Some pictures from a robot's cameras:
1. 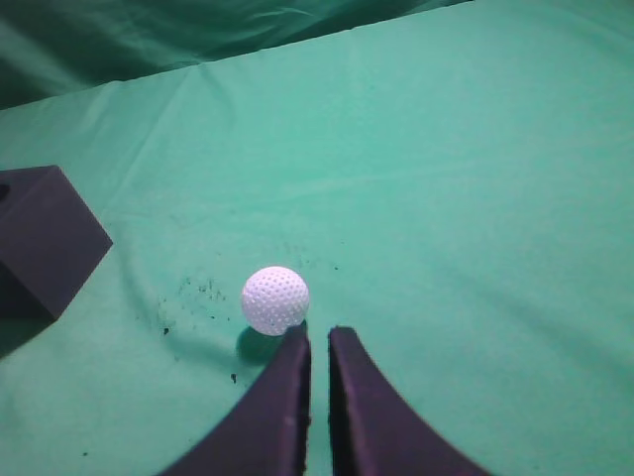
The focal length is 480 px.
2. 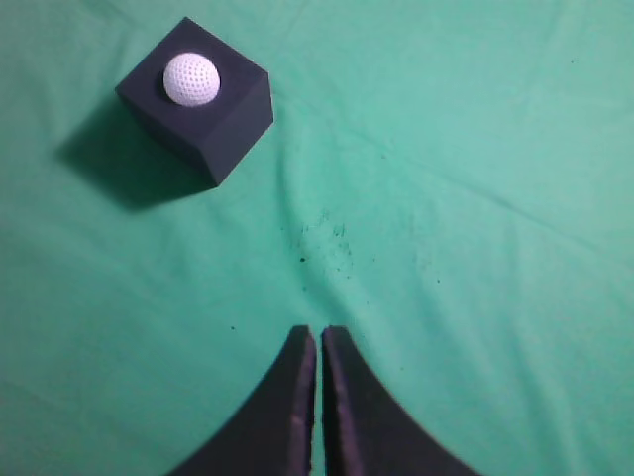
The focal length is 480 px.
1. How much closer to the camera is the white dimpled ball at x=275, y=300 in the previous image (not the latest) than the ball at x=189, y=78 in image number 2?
8.0 cm.
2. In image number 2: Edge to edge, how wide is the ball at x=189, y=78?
3.9 cm.
